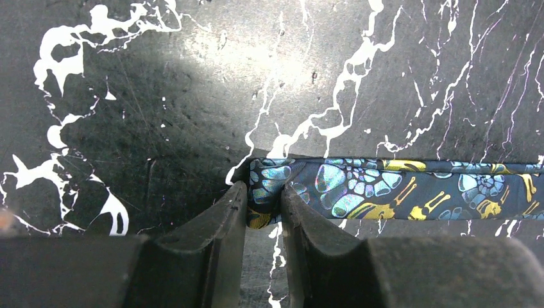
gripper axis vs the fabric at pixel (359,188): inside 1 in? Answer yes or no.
no
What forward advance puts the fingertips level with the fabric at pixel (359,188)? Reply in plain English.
0.3 in along the approach axis.
